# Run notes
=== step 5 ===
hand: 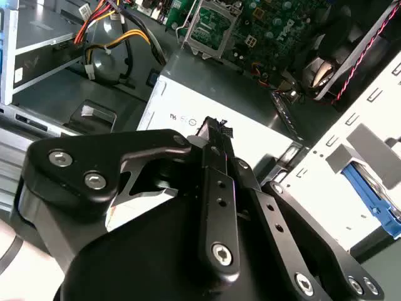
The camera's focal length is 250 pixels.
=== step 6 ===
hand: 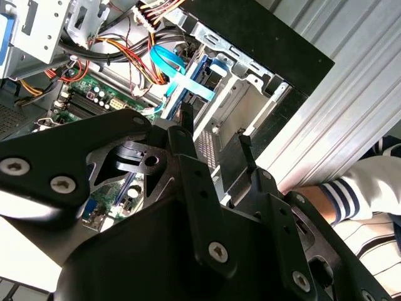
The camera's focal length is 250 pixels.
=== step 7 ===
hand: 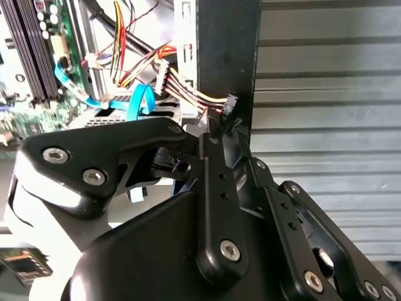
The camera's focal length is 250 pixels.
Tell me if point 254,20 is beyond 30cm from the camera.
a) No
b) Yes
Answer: a
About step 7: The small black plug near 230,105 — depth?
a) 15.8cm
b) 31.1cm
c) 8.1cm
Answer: a
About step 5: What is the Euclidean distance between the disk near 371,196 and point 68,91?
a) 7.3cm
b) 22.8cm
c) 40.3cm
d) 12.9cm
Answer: c
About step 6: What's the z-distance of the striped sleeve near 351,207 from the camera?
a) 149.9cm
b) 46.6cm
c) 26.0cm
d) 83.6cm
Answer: b
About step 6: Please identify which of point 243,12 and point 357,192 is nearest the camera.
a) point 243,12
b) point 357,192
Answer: a
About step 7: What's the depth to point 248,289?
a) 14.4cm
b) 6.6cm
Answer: b
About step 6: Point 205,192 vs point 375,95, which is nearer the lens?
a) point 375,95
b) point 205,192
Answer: b
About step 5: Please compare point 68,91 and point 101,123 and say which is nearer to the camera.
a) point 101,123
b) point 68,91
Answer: a
